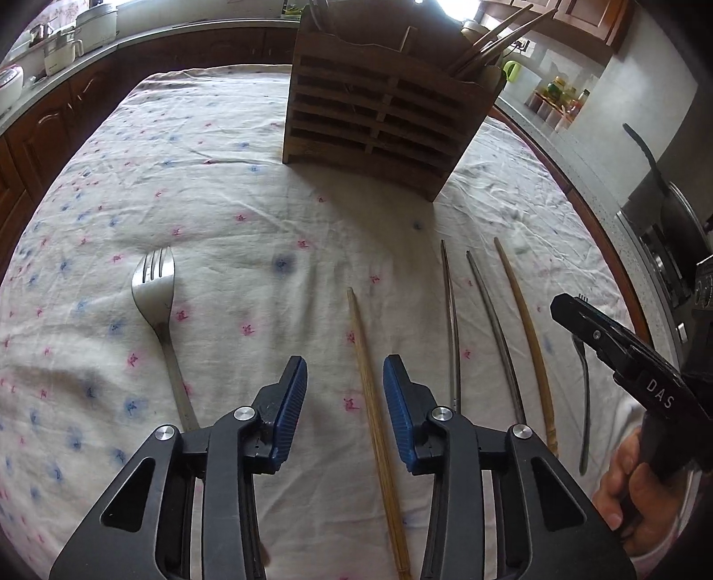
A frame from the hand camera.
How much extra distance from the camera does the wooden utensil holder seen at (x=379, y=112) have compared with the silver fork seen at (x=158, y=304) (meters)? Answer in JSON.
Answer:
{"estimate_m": 0.049}
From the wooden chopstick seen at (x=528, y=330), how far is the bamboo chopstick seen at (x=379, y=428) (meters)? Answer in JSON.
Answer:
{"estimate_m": 0.148}
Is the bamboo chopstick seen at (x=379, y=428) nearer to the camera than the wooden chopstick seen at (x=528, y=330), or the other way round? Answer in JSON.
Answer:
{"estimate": "bamboo chopstick"}
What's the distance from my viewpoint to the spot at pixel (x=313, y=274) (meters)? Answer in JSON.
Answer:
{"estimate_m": 0.163}
